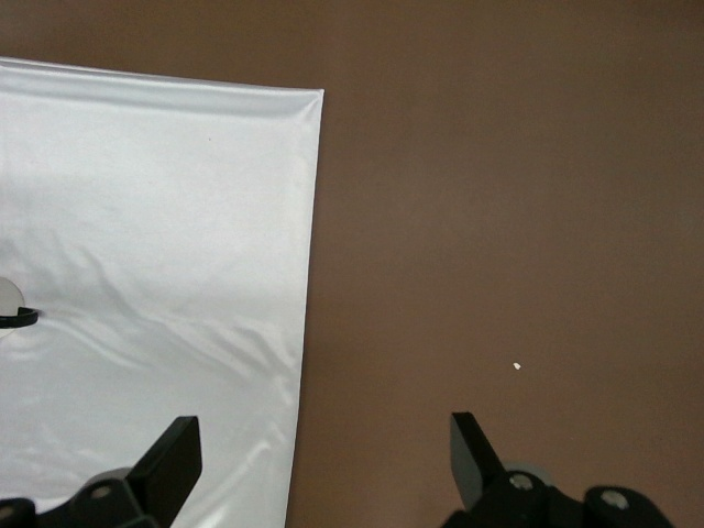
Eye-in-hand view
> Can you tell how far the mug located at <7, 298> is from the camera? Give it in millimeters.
574 millimeters
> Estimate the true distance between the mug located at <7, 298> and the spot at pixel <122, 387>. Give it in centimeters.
19.6 centimeters
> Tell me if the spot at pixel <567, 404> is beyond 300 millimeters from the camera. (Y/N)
Y
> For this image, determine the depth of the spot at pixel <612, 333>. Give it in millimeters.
598 millimeters
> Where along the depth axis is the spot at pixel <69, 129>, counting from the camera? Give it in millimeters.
573 millimeters
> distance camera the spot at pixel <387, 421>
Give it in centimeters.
60.0 centimeters
